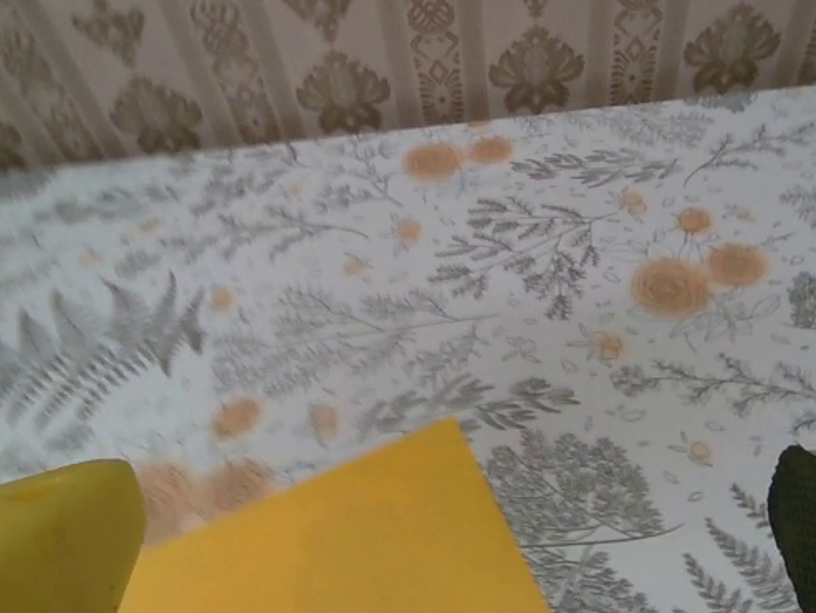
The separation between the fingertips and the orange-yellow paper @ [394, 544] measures 8.0 inches.
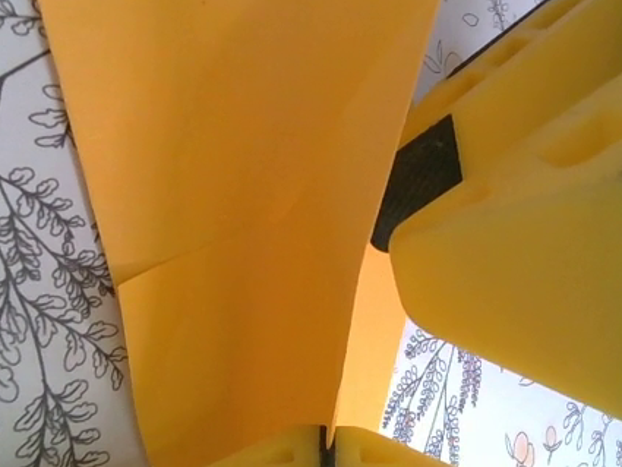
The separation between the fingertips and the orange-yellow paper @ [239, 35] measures 3.1 inches.
